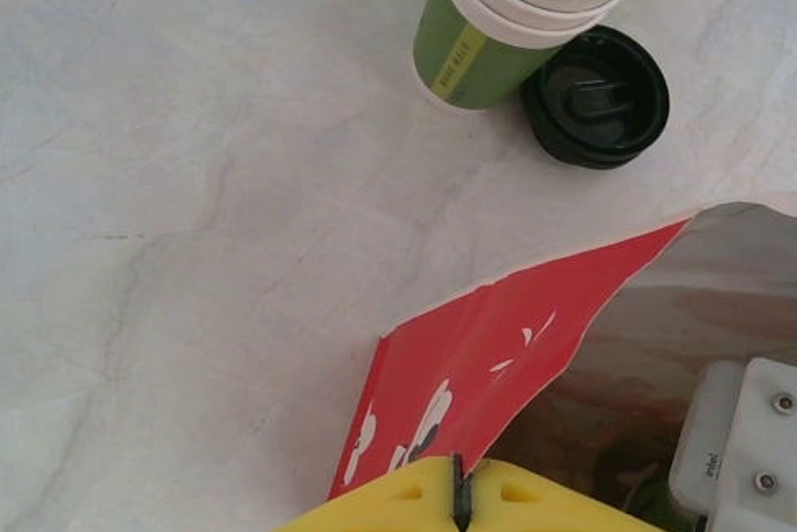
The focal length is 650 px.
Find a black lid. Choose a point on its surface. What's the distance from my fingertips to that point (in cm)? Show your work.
Where the fingertips would meet: pixel (465, 497), depth ≈ 9.3 cm
Black lid: pixel (597, 99), depth ≈ 40.1 cm
Ahead = object depth - fingertip depth = 40.1 - 9.3 = 30.8 cm
Right of the fingertips ≈ 8.5 cm
Down from the fingertips ≈ -13.1 cm
Total distance = sqrt(ahead^2 + right^2 + down^2) = sqrt(30.8^2 + 8.5^2 + (-13.1)^2) = 34.5 cm
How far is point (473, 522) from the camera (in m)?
0.072
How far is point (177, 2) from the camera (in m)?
0.353
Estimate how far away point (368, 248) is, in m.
0.353
